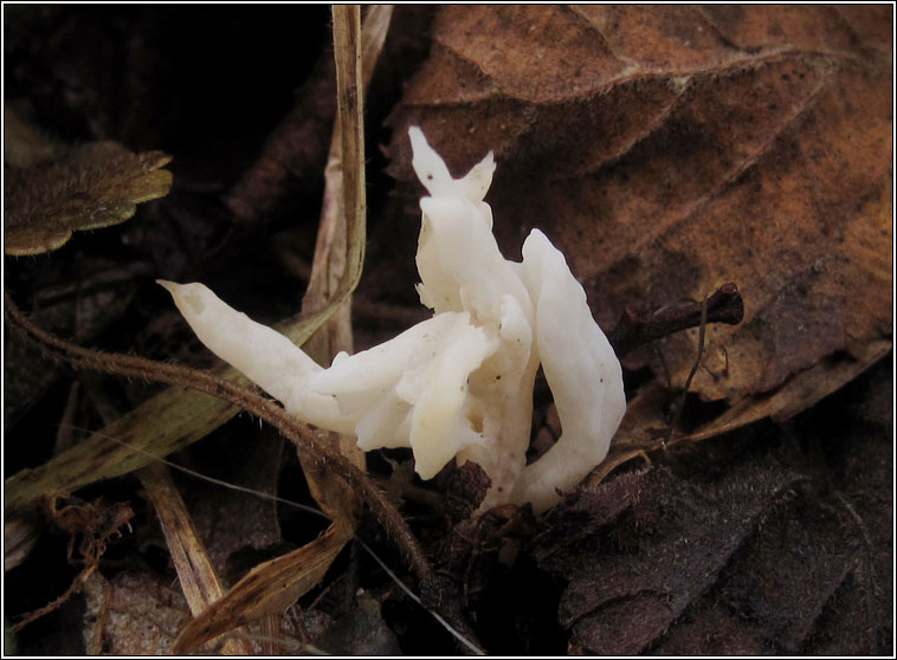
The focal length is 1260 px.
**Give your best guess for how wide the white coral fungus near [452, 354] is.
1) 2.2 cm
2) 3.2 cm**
2

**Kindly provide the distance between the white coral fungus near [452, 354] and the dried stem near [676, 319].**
2.2 cm

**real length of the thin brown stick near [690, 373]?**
1.3 cm

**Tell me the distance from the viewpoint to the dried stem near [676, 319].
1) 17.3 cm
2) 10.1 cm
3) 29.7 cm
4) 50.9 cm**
2

